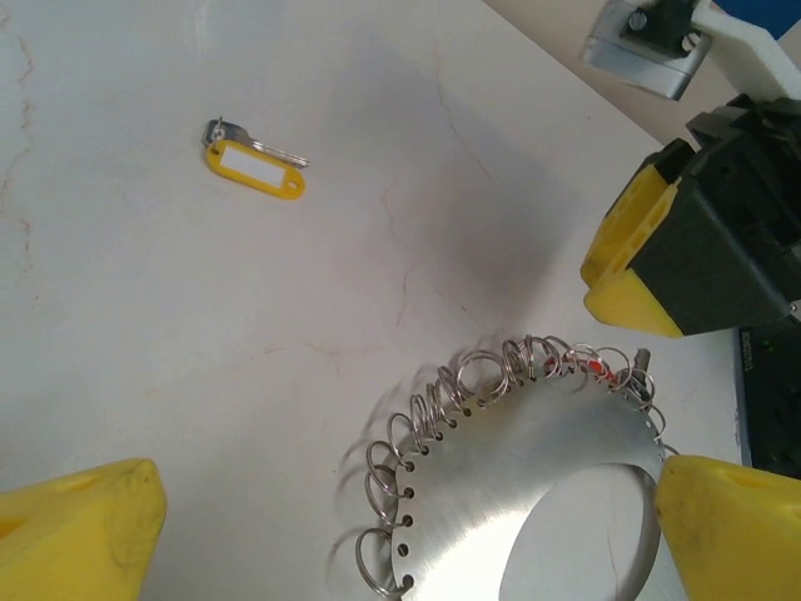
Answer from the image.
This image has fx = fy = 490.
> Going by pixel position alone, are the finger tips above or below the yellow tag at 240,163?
below
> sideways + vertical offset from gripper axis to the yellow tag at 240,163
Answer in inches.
3.2 in to the left; 1.1 in up
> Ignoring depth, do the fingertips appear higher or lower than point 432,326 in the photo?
lower
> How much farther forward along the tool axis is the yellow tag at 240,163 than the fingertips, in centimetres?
17.3 cm
